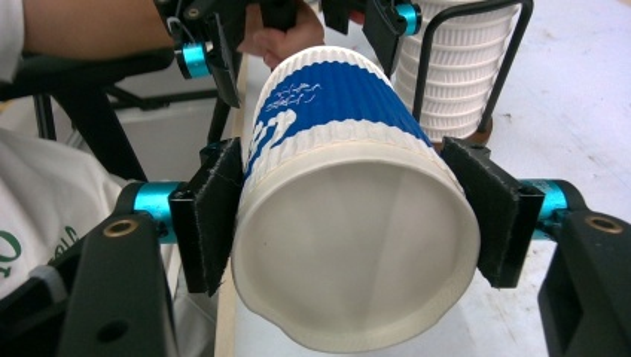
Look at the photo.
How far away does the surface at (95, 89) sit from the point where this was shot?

0.416 m or so.

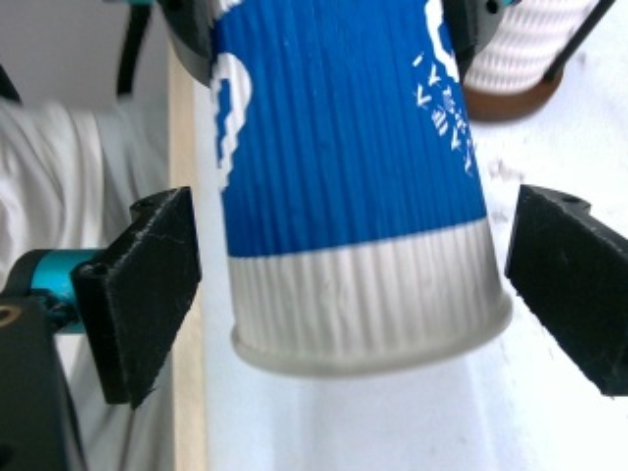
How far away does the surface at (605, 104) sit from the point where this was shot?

0.266 m or so.

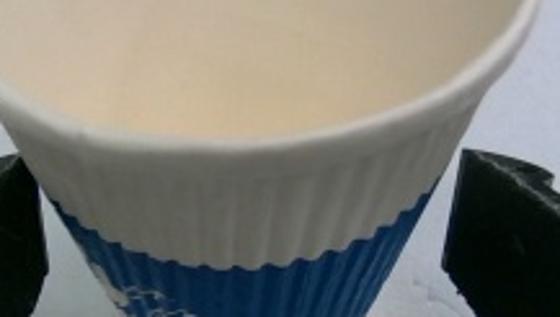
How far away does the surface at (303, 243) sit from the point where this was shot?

0.065 m or so.

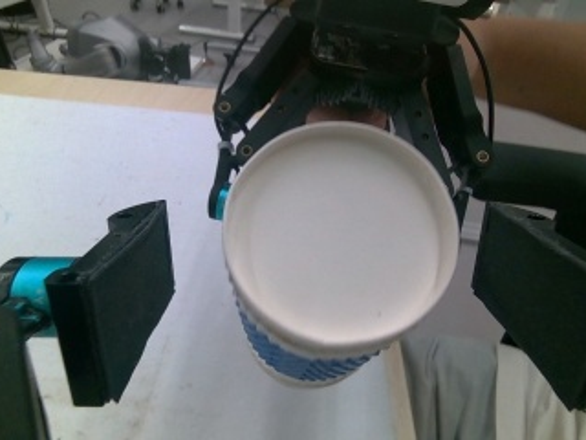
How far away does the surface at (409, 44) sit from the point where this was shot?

0.158 m or so.

